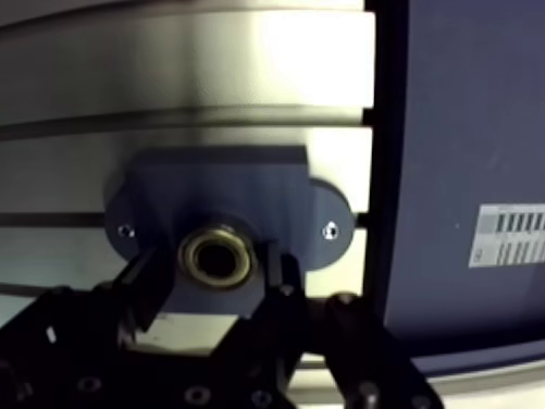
> What is the depth value of the point at <301, 389>?
250 millimeters.
> what is distance between the point at <507, 208> and the point at <301, 389>
167 millimeters.
> Guess how far the point at <50, 275> is from the lens.
217 millimeters.
> the point at <376, 44> or the point at <88, 243> nearer to camera
The point at <376, 44>.
> Camera-to-point at <507, 208> range?
183 millimeters.
> Compare the point at <451, 354> with the point at <420, 67>: which one is closer to the camera?
The point at <420, 67>.
